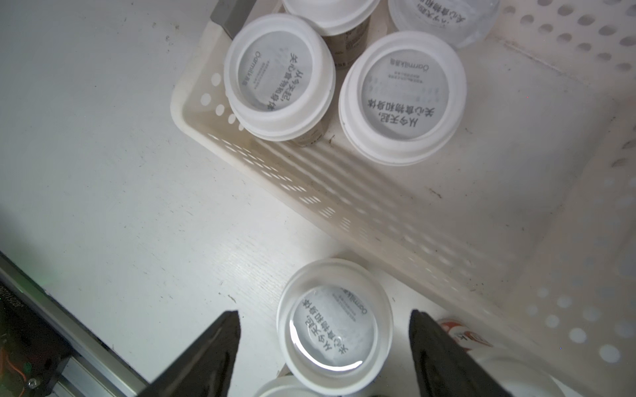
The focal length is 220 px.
Q1. How far do I shift left or right to line up with the white perforated plastic basket at pixel (500, 225)? No need to be exact.
A1. right 15 cm

Q2. Does the TCP fall short of the white perforated plastic basket at pixel (500, 225) after 7 cm along its heading? True or false?
A2. true

